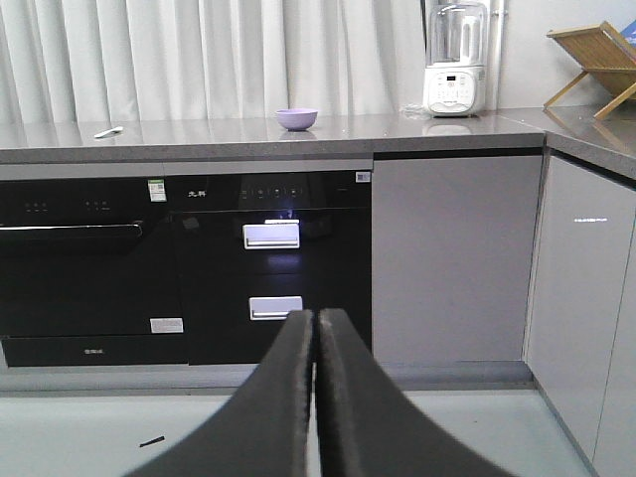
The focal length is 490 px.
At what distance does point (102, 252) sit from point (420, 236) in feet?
3.066

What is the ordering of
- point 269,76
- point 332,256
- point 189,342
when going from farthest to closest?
point 269,76, point 189,342, point 332,256

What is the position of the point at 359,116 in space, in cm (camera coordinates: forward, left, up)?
(182.7, -15.8, 40.4)

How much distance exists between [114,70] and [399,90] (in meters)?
1.099

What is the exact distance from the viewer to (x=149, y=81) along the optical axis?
1.919m

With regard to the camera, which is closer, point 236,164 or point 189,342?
point 236,164

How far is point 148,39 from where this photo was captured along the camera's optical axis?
1.871m

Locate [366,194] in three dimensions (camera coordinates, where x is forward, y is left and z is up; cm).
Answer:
(139.4, -14.0, 8.9)

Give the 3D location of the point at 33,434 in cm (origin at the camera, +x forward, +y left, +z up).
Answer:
(146.9, 83.6, -61.7)

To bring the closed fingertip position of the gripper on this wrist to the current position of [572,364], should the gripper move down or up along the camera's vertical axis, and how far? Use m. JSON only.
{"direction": "down", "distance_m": 0.306}

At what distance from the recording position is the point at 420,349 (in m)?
1.553

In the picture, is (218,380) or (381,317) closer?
(381,317)

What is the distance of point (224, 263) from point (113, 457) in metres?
0.605

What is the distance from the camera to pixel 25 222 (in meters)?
1.444

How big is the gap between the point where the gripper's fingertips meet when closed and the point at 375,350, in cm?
149.6

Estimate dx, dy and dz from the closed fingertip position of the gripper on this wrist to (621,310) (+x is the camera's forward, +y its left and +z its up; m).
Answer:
(0.869, -0.606, -0.138)

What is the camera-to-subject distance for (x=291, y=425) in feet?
0.231

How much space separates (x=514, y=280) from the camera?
4.777ft

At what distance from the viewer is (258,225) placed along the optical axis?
4.702 feet

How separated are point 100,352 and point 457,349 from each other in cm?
112.7

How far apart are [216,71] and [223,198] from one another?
0.719 metres

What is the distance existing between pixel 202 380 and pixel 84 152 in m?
0.797

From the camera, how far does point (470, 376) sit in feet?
5.211

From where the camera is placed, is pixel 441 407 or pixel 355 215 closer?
pixel 355 215

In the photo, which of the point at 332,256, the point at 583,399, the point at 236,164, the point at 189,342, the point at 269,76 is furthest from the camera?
the point at 269,76

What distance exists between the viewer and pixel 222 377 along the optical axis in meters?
1.618

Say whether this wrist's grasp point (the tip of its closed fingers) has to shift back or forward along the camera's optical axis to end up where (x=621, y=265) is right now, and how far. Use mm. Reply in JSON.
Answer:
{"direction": "forward", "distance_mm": 862}
